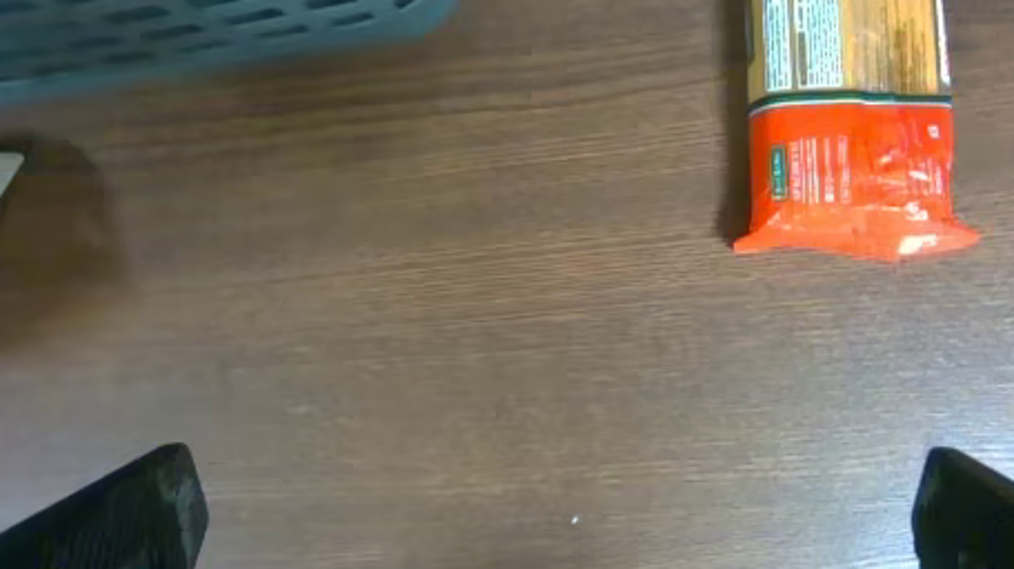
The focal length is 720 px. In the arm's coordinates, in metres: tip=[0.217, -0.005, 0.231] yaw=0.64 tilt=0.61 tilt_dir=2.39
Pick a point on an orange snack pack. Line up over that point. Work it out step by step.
Orange snack pack: pixel (848, 21)
Spot straight below the gripper: (625, 384)
Error right in the picture ≈ 0.099 m
Error up in the picture ≈ 0.158 m
Picture right, in the arm's axes = (cos(yaw), sin(yaw)) = (cos(0.64), sin(0.64)) = (0.802, 0.597)
Picture up, in the arm's axes = (-sin(yaw), cos(yaw)) = (-0.597, 0.802)
Move = error right * picture right + error up * picture up = 0.099 * (0.802, 0.597) + 0.158 * (-0.597, 0.802) = (-0.015, 0.186) m
New position = tip + move = (0.217, -0.005) + (-0.015, 0.186) = (0.202, 0.181) m
Length of the move = sqrt((-0.015)^2 + 0.186^2) = 0.187 m
Lined up to begin with (within 0.02 m)? 0.187 >= 0.02, so no
